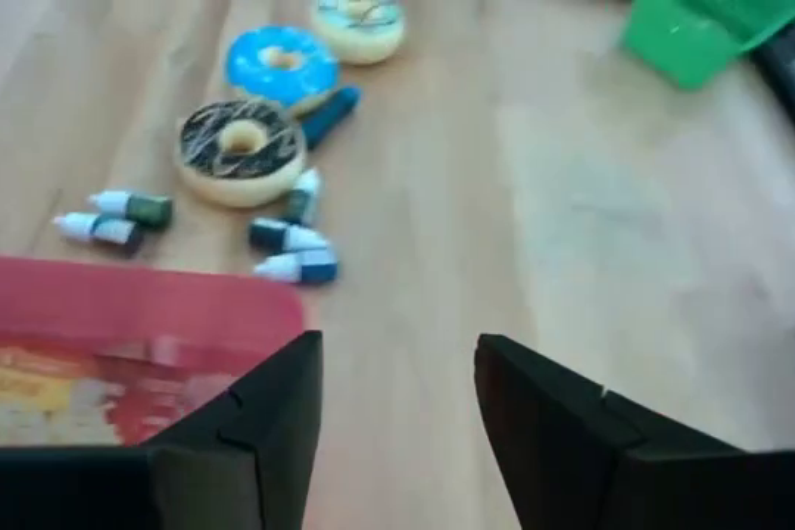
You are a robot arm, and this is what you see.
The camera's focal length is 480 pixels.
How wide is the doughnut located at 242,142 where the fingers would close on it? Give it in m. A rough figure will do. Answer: Probably around 0.08 m.
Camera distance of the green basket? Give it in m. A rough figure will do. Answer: Maybe 0.42 m.
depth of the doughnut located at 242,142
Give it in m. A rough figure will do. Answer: Estimated at 0.31 m.
